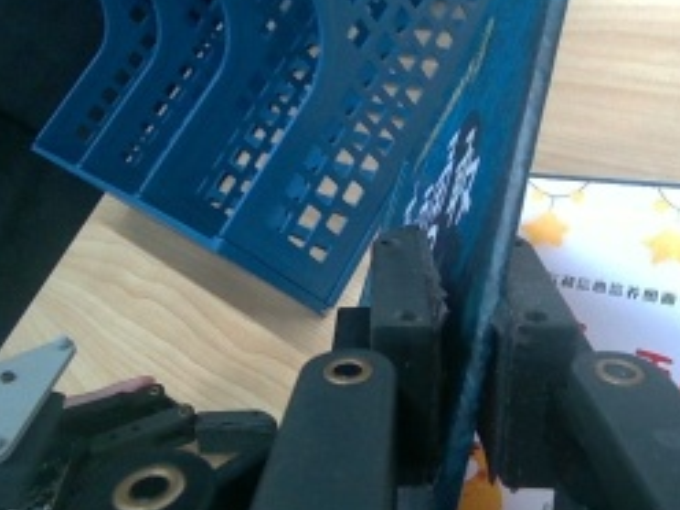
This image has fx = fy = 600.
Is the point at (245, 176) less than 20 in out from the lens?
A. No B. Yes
B
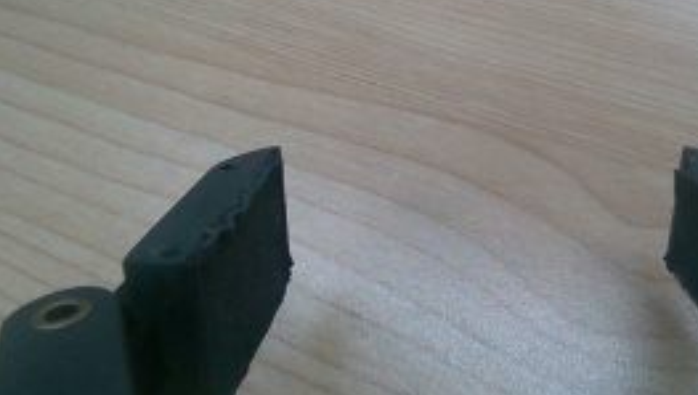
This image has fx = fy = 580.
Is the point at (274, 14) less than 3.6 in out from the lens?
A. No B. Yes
A
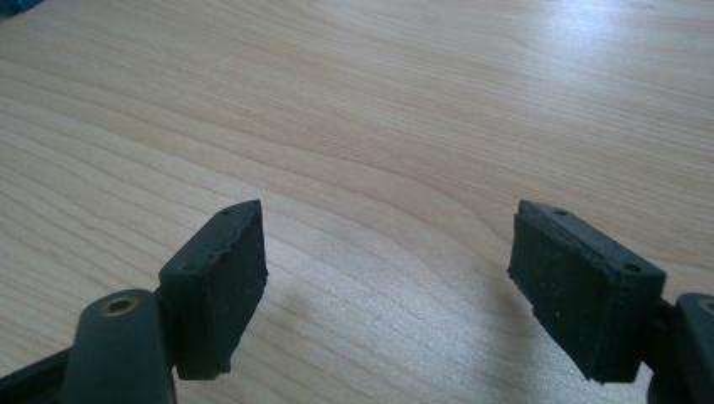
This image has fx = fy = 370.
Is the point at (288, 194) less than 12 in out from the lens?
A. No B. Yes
B
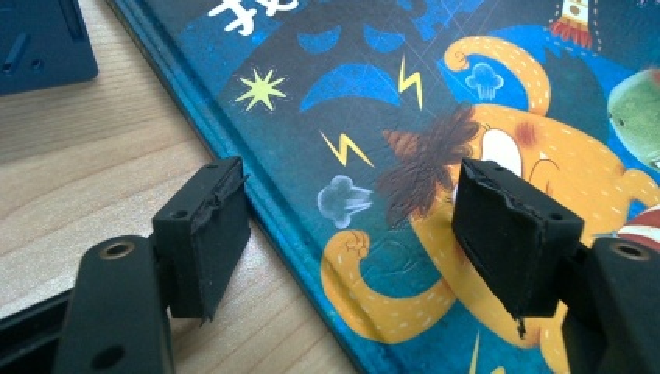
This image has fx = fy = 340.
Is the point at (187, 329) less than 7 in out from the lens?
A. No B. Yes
B
